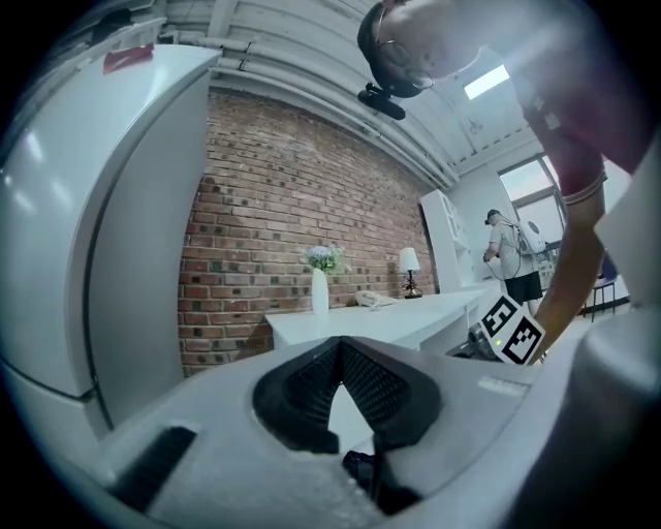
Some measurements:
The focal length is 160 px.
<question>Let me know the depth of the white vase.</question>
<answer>Approximately 674 millimeters</answer>
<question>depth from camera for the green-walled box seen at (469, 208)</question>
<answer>There isn't a green-walled box in this view.</answer>
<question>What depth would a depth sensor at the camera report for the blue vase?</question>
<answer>There isn't a blue vase in this view.</answer>
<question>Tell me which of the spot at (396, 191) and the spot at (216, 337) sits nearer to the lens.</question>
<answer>The spot at (216, 337)</answer>
